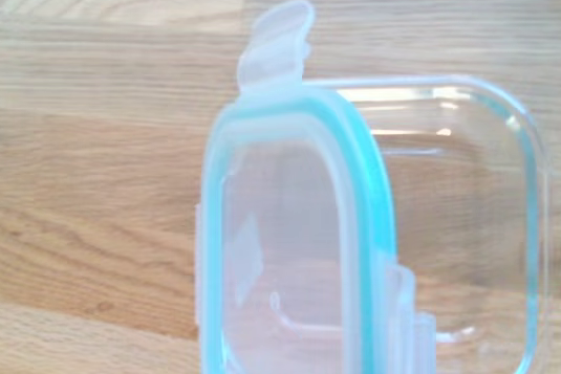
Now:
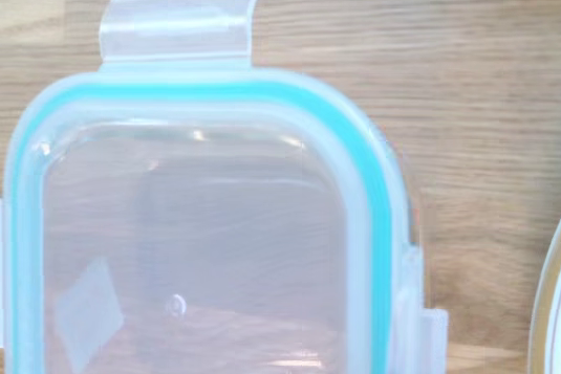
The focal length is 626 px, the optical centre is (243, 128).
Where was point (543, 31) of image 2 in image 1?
out of view
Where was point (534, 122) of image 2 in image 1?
out of view
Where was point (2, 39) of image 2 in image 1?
[184, 27]
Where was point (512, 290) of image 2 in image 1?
out of view
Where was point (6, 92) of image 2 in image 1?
[184, 72]
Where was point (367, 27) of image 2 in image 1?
[509, 34]
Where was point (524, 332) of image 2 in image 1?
out of view
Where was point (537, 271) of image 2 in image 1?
out of view
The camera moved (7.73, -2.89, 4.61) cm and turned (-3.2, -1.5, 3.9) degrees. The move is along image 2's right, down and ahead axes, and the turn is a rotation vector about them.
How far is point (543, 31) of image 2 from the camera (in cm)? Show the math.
Match in image 1: out of view, so can't triangulate
Depth by eye ≈ 21.8 cm
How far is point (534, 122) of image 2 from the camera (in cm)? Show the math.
Match in image 1: out of view, so can't triangulate
Depth by eye ≈ 21.9 cm
